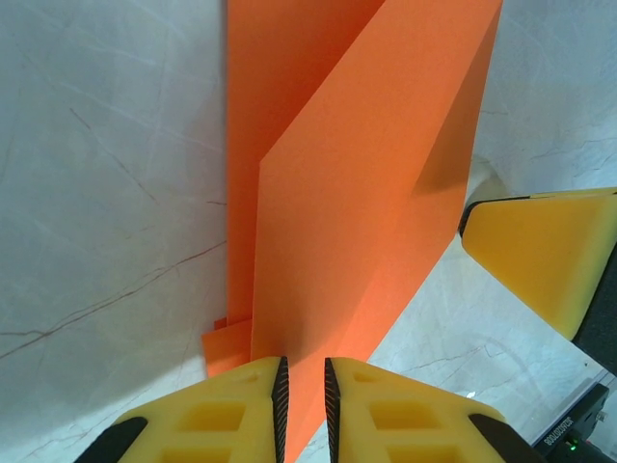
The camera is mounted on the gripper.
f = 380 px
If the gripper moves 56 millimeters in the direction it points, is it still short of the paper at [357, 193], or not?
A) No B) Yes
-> A
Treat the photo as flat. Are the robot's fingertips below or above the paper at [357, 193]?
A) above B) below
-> B
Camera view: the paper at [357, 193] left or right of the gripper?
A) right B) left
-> A
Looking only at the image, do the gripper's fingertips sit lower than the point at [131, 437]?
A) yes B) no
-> B
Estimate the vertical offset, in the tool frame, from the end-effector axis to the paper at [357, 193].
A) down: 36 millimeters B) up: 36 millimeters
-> B
